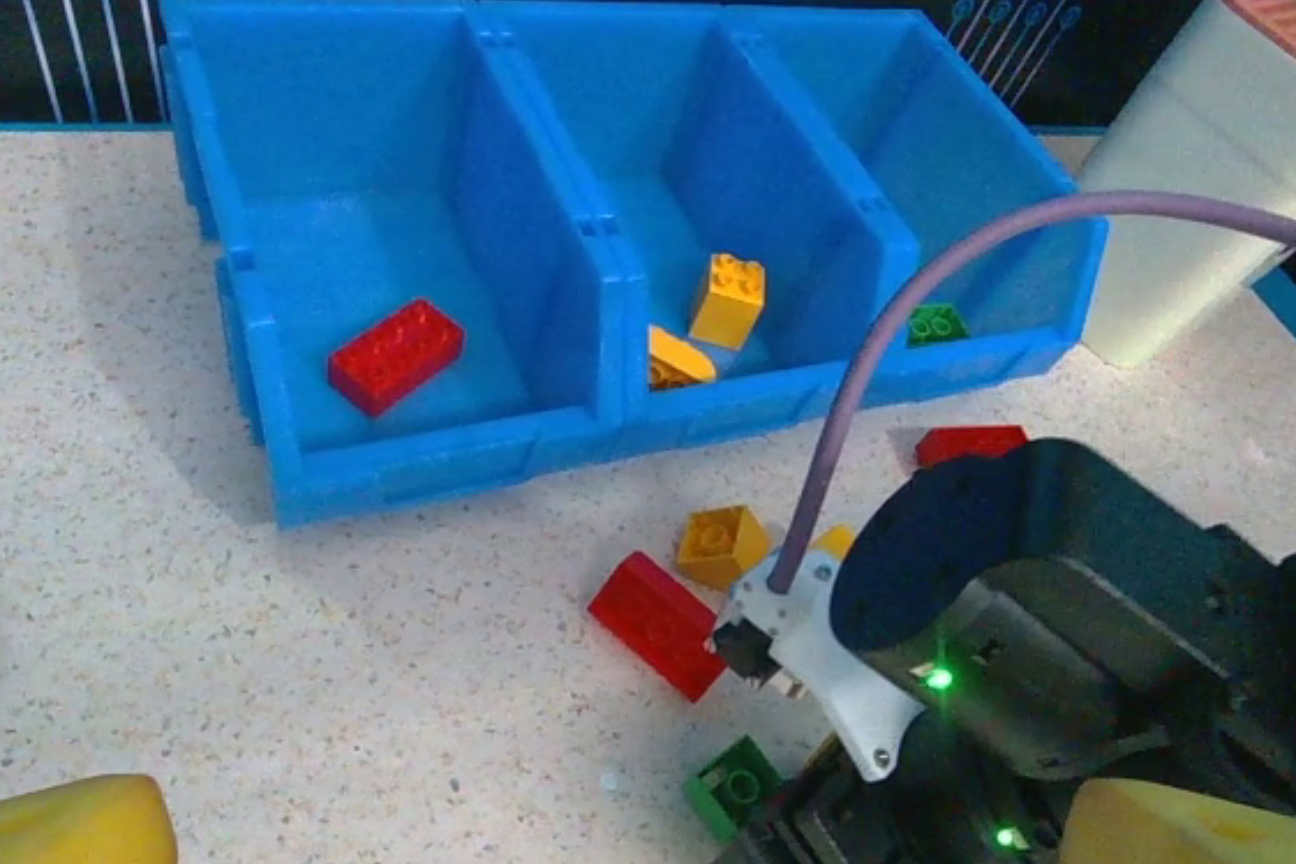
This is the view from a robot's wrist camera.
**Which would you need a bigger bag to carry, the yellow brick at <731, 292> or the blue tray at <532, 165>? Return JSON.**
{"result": "the blue tray"}

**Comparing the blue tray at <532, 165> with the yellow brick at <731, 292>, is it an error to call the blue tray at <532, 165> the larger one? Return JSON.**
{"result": "no"}

